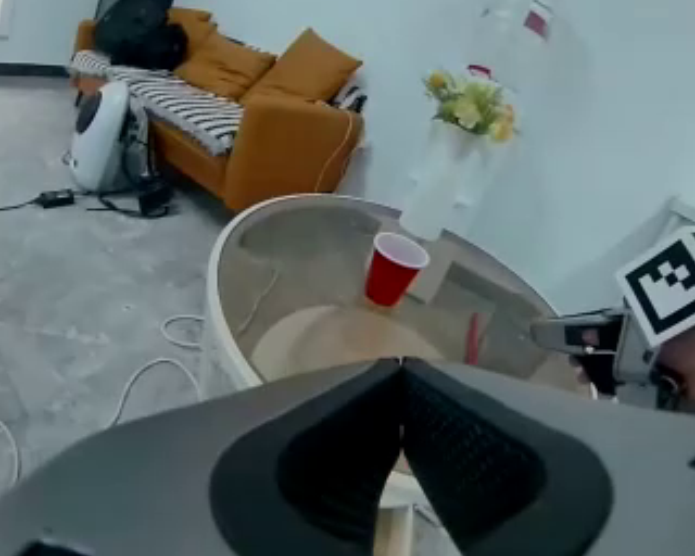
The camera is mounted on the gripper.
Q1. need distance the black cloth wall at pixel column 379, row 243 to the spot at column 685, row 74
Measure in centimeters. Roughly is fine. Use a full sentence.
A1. I can't find the black cloth wall in this picture.

